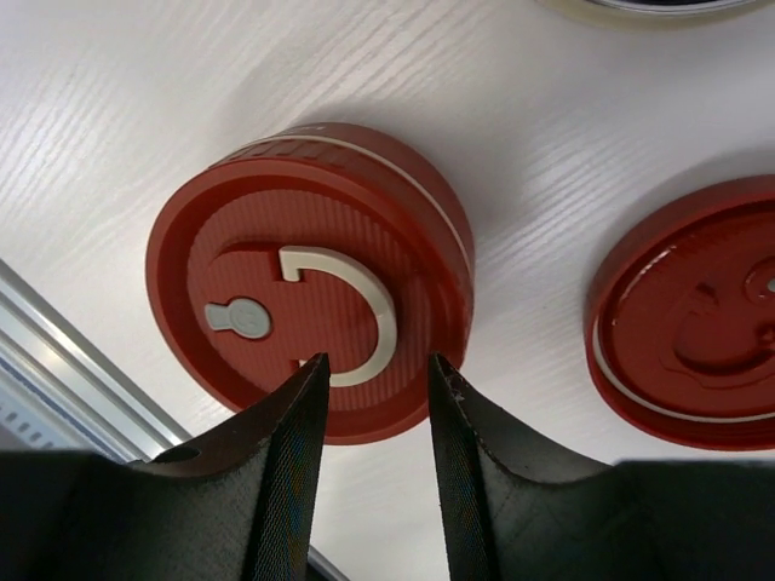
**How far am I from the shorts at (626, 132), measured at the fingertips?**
I don't see the shorts anywhere in the frame.

**Locate a red lid with one point.**
(308, 279)

